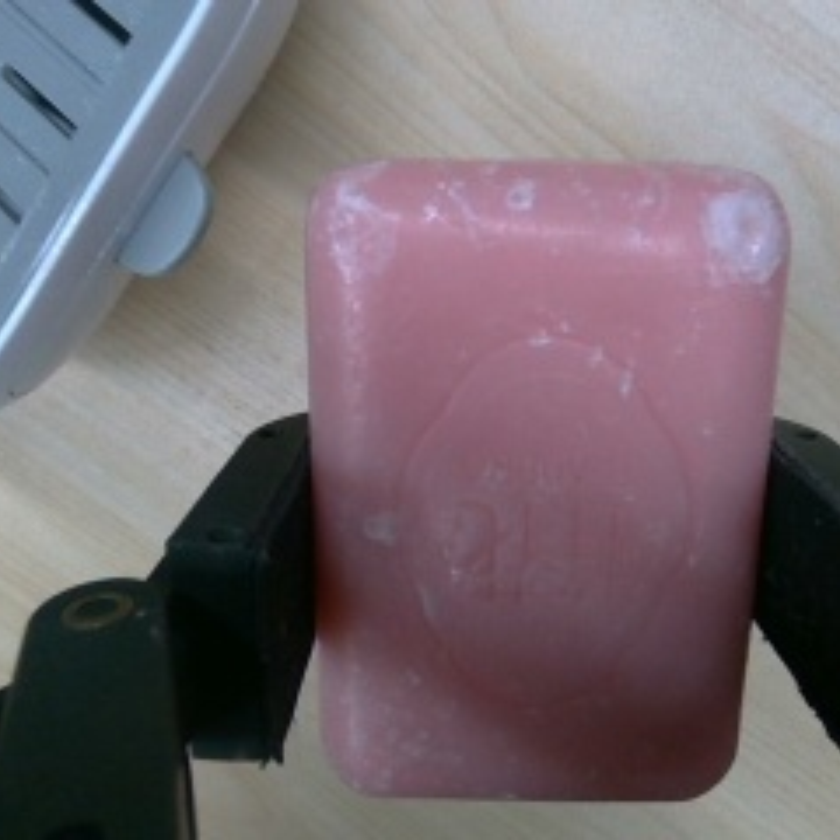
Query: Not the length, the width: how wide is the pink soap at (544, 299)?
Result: 0.049 m
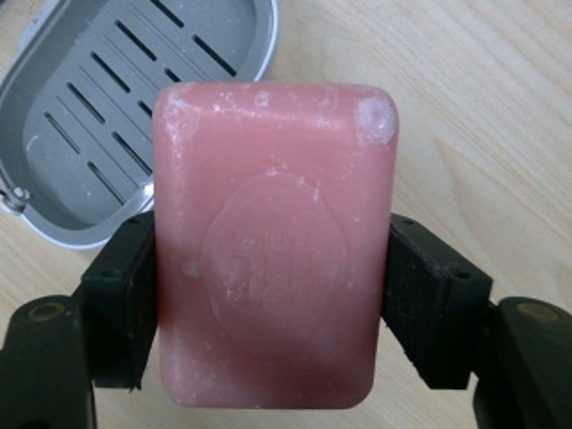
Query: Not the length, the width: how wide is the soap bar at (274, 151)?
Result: 0.049 m
